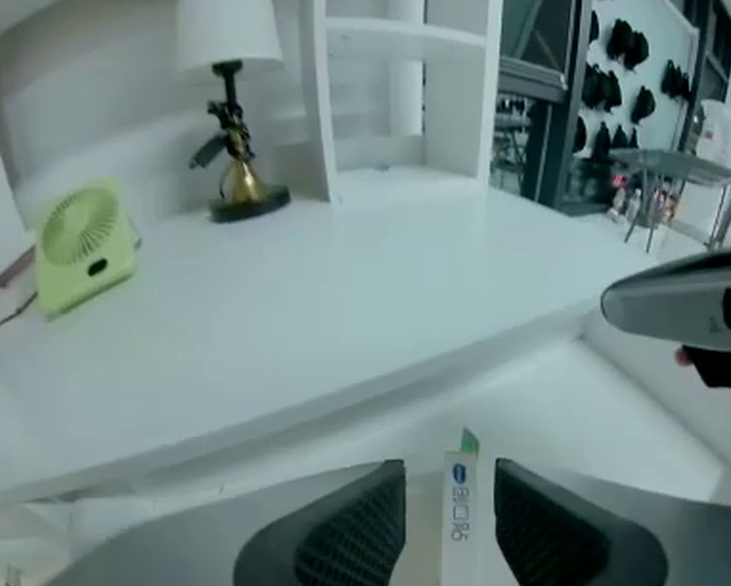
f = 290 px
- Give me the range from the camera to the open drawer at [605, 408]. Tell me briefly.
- About 221 millimeters from the camera.
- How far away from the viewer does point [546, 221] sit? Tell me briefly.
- It's roughly 336 millimeters from the lens.
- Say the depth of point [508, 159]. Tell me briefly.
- Depth: 1325 millimeters.
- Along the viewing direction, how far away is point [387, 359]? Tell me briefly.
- Depth: 168 millimeters.
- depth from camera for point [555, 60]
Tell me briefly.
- Approximately 984 millimeters.
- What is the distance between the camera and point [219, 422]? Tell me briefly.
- Its depth is about 147 millimeters.
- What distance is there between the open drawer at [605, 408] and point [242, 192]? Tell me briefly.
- Roughly 571 millimeters in a straight line.
